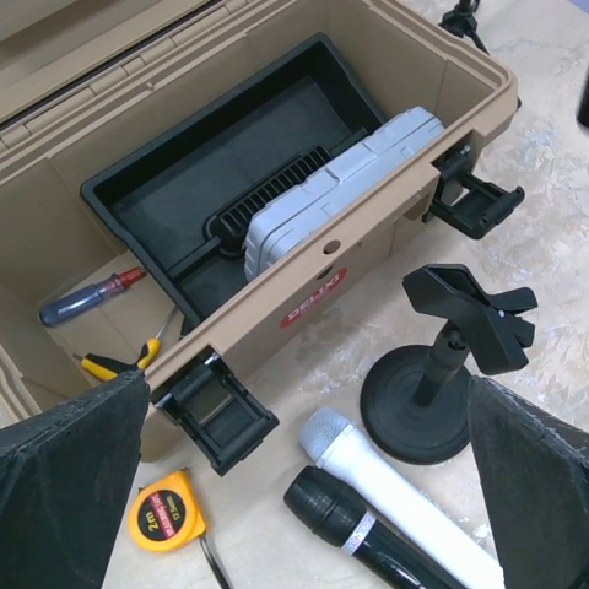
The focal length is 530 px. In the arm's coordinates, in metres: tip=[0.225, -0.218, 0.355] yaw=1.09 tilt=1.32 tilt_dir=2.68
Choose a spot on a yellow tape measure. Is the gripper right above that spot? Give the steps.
Yellow tape measure: pixel (167, 513)
Spot straight below the gripper: (337, 505)
Gap right in the image ≈ -0.140 m
Gap up in the image ≈ -0.006 m
Image right, in the arm's axes = (cos(yaw), sin(yaw)) = (cos(1.09), sin(1.09)) = (0.462, 0.887)
Image up, in the arm's axes = (-sin(yaw), cos(yaw)) = (-0.887, 0.462)
Move = gap right × image right + gap up × image up = -0.140 × (0.462, 0.887) + (-0.006) × (-0.887, 0.462) = (-0.059, -0.127) m
Goal = tip + move = (0.225, -0.218) + (-0.059, -0.127) = (0.166, -0.345) m
Length of the move = √((-0.059)² + (-0.127)²) = 0.140 m
Lined up (within 0.02 m)? 0.140 ≥ 0.02, so no
